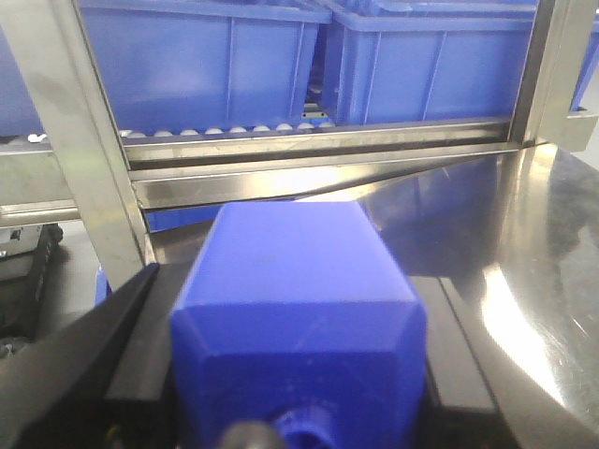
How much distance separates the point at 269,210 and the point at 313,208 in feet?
0.04

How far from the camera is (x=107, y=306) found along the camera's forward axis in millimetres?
93

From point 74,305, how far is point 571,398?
1381 mm

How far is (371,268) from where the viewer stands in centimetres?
8.7

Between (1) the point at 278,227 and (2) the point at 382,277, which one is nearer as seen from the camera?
(2) the point at 382,277

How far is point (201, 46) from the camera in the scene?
58.7cm

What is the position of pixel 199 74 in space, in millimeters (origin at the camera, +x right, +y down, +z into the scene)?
(-114, -170, 605)

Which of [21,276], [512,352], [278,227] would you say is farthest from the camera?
[21,276]

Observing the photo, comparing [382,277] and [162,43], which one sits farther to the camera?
[162,43]

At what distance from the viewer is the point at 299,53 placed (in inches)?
25.36

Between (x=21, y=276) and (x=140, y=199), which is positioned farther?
(x=21, y=276)

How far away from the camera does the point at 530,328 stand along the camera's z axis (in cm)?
42.0

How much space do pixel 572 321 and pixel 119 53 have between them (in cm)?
55.9

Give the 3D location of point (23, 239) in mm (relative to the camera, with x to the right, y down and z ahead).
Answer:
(-839, 113, 1490)

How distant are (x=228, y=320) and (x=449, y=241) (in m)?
0.49

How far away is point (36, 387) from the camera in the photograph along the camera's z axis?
67mm

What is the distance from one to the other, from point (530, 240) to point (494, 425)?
514 millimetres

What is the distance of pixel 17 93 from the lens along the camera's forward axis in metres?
0.53

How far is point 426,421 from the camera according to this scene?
0.249 feet

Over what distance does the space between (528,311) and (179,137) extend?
0.43 m

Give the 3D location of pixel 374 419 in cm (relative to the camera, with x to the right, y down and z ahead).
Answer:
(1.4, 3.5, 7.6)

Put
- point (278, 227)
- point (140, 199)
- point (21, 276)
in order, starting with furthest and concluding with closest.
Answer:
point (21, 276) > point (140, 199) > point (278, 227)

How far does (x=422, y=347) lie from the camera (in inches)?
3.06
